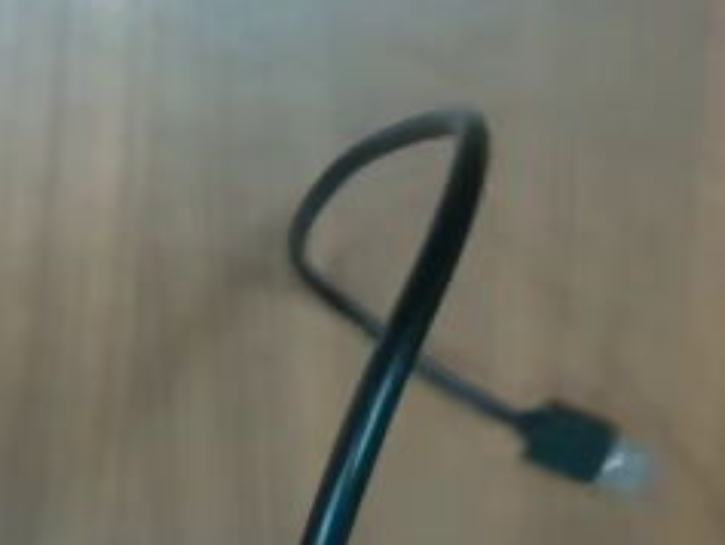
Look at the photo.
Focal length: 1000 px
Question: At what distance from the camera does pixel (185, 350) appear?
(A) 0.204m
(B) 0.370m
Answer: (A) 0.204m

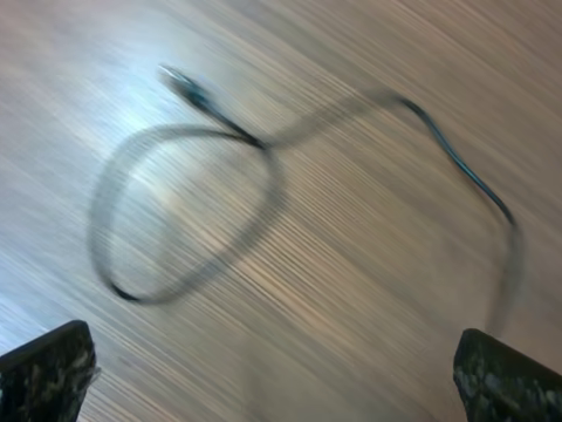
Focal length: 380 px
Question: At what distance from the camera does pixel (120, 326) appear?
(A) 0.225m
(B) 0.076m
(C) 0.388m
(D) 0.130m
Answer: (A) 0.225m

